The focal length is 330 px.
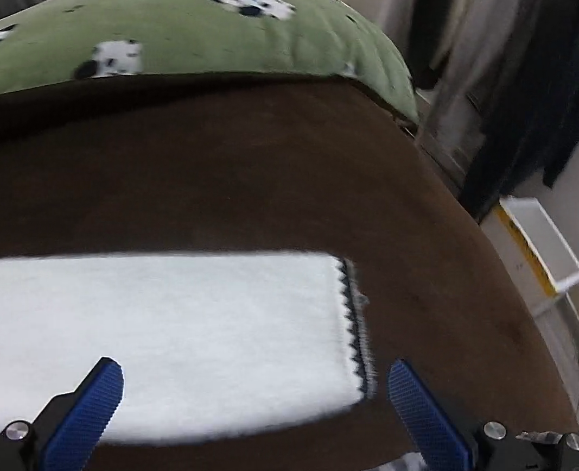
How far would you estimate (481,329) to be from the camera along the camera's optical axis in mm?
250

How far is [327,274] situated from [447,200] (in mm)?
183

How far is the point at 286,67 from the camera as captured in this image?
1.413 ft

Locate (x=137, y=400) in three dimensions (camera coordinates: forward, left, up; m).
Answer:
(0.178, 0.095, -0.103)

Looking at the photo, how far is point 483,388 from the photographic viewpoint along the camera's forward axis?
0.22 meters

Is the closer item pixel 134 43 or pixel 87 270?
pixel 87 270

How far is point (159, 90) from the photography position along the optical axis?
0.38 meters

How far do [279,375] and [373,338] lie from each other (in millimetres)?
76

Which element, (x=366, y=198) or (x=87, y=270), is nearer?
(x=87, y=270)

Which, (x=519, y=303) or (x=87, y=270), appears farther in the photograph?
(x=519, y=303)

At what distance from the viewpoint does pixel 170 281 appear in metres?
0.24

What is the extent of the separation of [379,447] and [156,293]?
0.19 m

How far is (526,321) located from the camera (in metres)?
0.26

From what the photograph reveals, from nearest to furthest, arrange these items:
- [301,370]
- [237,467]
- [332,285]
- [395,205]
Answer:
[237,467] < [301,370] < [332,285] < [395,205]

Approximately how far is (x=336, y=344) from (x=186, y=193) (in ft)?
0.62

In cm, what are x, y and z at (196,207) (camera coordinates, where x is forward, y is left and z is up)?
(29.3, 8.3, 2.6)

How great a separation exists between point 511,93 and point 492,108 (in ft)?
0.24

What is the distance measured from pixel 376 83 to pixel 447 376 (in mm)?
437

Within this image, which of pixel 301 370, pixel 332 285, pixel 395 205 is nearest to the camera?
pixel 301 370

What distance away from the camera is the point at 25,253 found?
23.3 centimetres

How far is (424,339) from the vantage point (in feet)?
0.78

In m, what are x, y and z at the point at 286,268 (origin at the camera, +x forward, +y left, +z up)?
(0.258, 0.002, -0.025)

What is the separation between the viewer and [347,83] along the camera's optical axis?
18.86 inches
